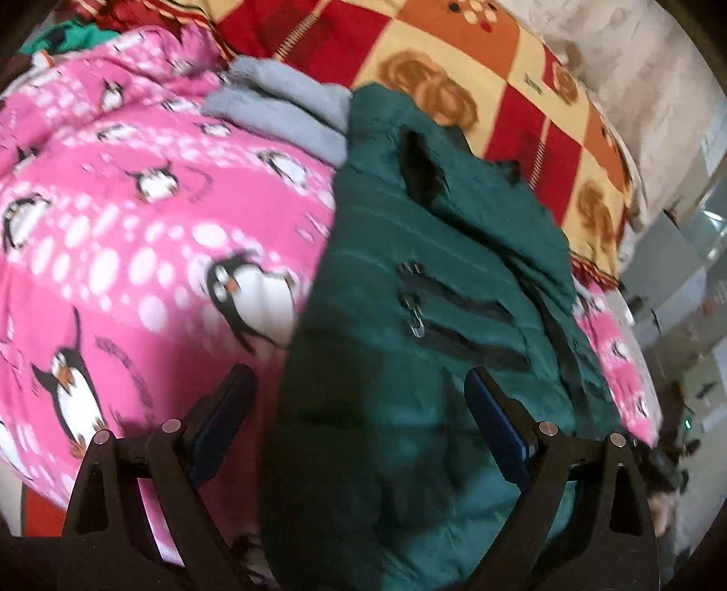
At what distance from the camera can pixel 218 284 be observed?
121 millimetres

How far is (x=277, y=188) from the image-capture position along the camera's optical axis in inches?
7.54

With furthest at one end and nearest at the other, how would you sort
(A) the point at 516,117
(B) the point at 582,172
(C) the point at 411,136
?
1. (B) the point at 582,172
2. (A) the point at 516,117
3. (C) the point at 411,136

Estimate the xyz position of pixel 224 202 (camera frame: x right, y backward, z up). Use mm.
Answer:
(-83, -151, 59)

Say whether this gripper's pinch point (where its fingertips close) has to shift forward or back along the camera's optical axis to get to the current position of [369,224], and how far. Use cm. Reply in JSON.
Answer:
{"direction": "forward", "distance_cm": 5.0}

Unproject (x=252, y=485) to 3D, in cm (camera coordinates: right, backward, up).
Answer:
(-4.1, -8.5, -7.2)

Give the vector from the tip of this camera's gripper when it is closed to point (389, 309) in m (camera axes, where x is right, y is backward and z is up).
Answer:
(0.015, -0.009, 0.029)

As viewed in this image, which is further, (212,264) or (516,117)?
(516,117)

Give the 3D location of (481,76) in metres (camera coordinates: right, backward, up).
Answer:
(0.241, -0.386, 0.438)

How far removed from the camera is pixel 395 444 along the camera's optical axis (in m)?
0.098

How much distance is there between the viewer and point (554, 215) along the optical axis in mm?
514

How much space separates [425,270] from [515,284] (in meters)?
0.125

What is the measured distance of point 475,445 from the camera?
0.369 ft

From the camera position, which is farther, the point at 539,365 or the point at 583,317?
the point at 583,317

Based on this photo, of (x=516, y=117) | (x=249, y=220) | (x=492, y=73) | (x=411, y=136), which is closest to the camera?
(x=249, y=220)

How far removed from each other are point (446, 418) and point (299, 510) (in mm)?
75

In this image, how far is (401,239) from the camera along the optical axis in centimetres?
18.8

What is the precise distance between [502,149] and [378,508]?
587 mm

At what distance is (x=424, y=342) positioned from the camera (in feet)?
0.458

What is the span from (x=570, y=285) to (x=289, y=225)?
0.440 m

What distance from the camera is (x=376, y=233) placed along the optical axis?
0.581 ft

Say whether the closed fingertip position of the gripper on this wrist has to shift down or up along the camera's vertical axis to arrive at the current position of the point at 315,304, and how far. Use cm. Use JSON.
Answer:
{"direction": "up", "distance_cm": 3.2}

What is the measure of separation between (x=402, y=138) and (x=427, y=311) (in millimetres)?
213

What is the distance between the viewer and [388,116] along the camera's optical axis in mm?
285

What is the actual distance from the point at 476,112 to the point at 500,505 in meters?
0.572

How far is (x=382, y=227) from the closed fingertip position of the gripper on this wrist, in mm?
101
